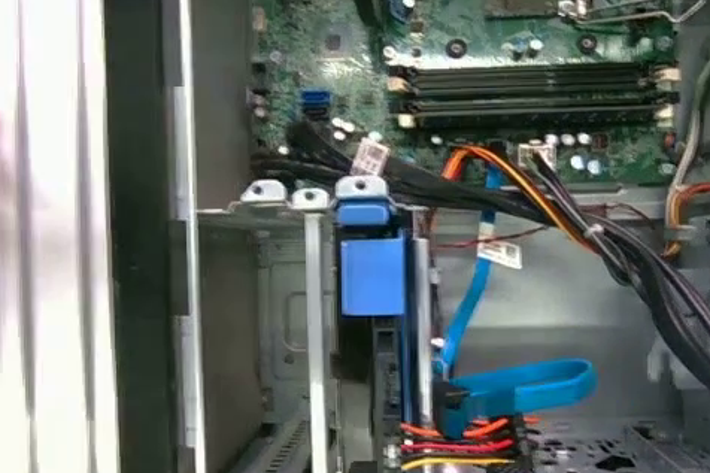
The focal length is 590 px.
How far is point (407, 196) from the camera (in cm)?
28.8
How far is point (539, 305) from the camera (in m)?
0.368
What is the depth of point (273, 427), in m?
0.363
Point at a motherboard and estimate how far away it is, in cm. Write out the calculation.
Location: (419, 26)
Endpoints: (255, 40), (674, 40)
Span in pixels = 674 − 255 = 419 px
True span ≈ 24.6 cm
Depth = focal length × true span ÷ span in pixels = 590 × 24.6 ÷ 419 = 34.6 cm
